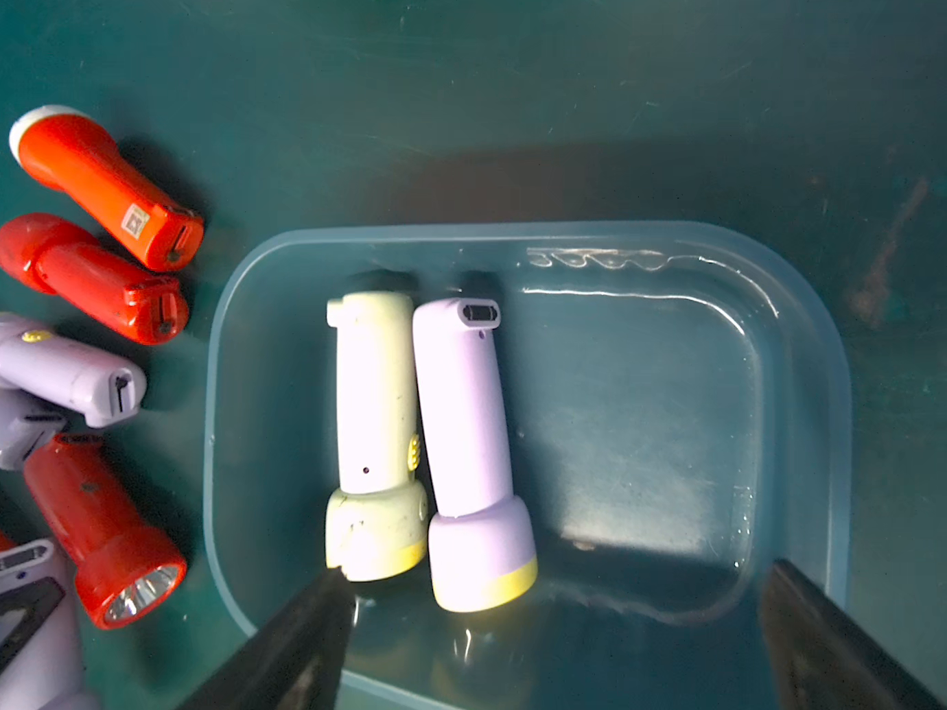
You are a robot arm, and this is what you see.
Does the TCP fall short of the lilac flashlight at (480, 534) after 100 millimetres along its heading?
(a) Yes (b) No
b
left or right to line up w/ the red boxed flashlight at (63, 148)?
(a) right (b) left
b
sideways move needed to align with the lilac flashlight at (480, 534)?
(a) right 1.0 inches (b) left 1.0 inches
b
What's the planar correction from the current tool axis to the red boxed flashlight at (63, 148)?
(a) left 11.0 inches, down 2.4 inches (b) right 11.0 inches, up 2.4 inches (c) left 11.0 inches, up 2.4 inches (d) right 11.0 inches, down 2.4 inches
c
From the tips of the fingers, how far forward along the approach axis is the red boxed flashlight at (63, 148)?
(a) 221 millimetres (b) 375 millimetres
a
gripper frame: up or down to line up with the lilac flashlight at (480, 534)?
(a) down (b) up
a
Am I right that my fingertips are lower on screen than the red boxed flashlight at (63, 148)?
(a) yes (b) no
a
